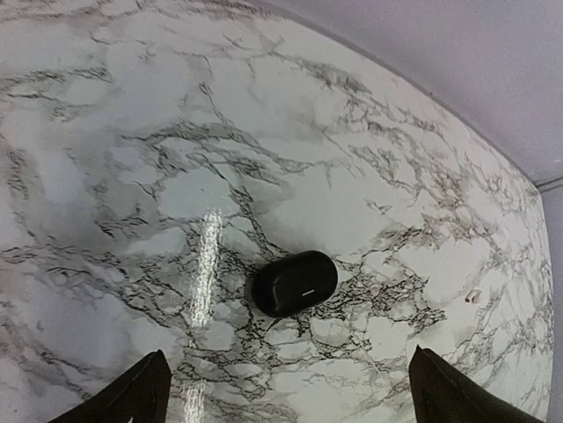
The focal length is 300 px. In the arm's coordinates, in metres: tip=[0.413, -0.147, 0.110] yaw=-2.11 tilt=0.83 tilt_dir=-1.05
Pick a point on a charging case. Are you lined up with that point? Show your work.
Charging case: at (292, 284)
Going straight down, the gripper lands at: (216, 335)
Gap right in the picture ≈ 0.045 m
Gap up in the picture ≈ 0.035 m
Picture right, in the arm's axes = (cos(yaw), sin(yaw)) = (cos(-2.11), sin(-2.11)) = (-0.513, -0.858)
Picture up, in the arm's axes = (-sin(yaw), cos(yaw)) = (0.858, -0.513)
Move = gap right * picture right + gap up * picture up = 0.045 * (-0.513, -0.858) + 0.035 * (0.858, -0.513) = (0.007, -0.057) m
Target = tip + move = (0.413, -0.147) + (0.007, -0.057) = (0.420, -0.204) m
Length of the move = sqrt(0.007^2 + (-0.057)^2) = 0.057 m
Lined up (within 0.02 m)? 0.057 >= 0.02, so no
